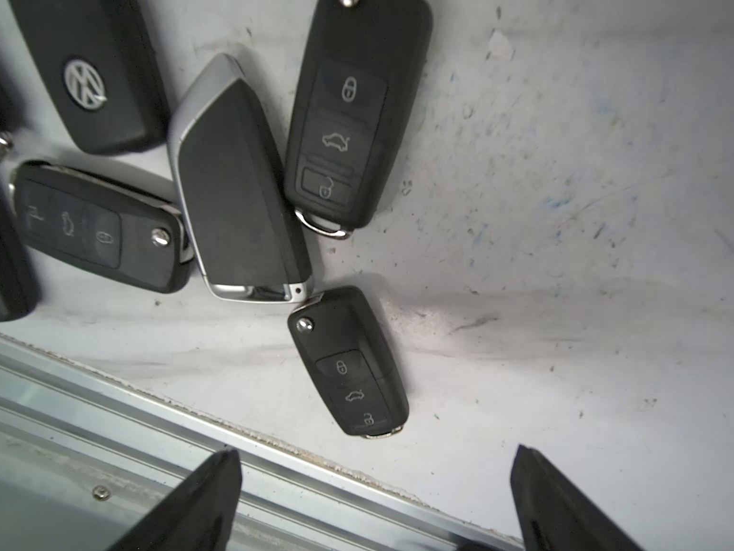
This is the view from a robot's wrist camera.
Query: The round logo at (83,82) closer than 40 cm to the fingertips?
Result: Yes
Query: Give the horizontal offset in the image from the fingertips to the black car key at (369,38). [cm]
Result: left 0.4
Query: Measured only along the gripper's pointing direction, how far away from the fingertips is the black car key at (369,38) (cm)?
Result: 4.4
